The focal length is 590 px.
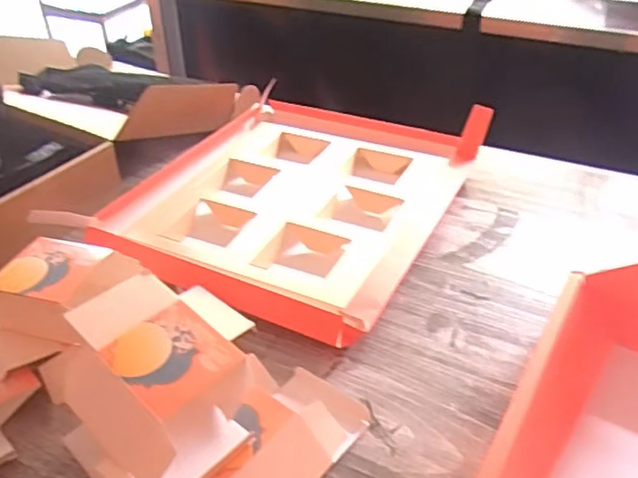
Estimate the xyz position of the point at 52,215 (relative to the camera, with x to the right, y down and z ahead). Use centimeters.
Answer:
(-29.9, -2.7, 65.3)

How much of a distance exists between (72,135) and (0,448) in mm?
451

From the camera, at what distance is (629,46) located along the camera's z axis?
109.2cm

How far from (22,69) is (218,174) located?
43.6 cm

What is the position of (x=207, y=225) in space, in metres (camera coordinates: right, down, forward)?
(-0.137, -0.016, 0.730)

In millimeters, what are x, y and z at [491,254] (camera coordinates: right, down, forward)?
(199, 19, 695)

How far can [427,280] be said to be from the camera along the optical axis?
65.4cm

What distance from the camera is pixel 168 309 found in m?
0.50

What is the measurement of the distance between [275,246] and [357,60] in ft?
4.42

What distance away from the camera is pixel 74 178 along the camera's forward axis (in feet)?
2.35

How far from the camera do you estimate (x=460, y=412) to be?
51.5cm

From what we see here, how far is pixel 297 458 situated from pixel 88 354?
184mm

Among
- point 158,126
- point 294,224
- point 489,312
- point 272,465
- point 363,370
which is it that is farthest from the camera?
point 158,126

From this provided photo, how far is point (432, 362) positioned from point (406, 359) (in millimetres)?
24

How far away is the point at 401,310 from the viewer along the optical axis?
62.0 cm

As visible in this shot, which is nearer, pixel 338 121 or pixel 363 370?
pixel 363 370

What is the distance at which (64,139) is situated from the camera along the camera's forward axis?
0.79 m

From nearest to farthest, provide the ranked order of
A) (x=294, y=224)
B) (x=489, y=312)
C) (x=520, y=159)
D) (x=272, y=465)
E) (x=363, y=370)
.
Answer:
(x=272, y=465) < (x=363, y=370) < (x=489, y=312) < (x=294, y=224) < (x=520, y=159)

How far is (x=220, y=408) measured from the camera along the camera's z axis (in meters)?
0.45

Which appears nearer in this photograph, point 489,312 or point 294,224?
point 489,312

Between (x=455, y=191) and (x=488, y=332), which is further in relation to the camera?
(x=455, y=191)

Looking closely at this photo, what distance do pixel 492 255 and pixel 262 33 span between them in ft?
5.03

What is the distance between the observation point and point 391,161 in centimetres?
83.2
